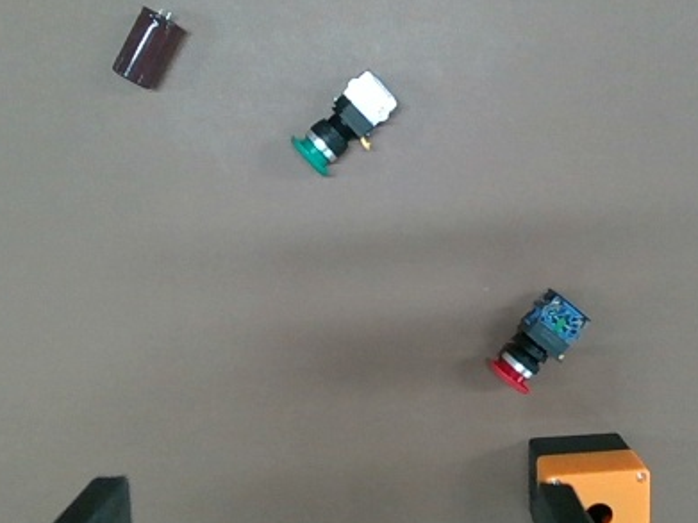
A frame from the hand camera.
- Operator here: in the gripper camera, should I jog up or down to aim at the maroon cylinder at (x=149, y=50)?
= up
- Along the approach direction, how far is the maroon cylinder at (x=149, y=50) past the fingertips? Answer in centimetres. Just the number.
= 34.5
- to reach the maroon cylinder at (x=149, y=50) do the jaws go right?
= no
